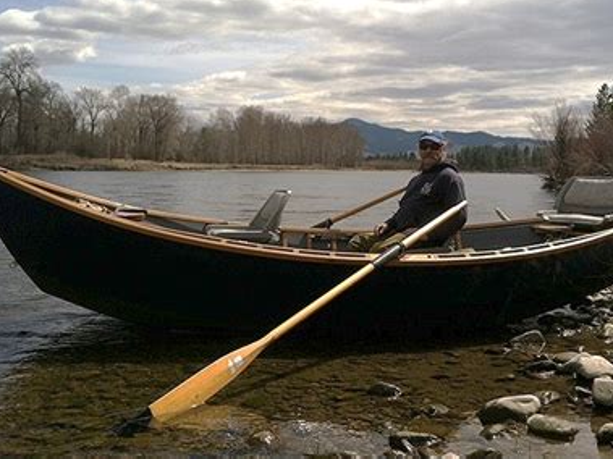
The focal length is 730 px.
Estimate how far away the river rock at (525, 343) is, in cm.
764.8
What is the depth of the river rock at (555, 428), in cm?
512.1
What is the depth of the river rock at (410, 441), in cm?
498.8
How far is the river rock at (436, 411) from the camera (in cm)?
562.1
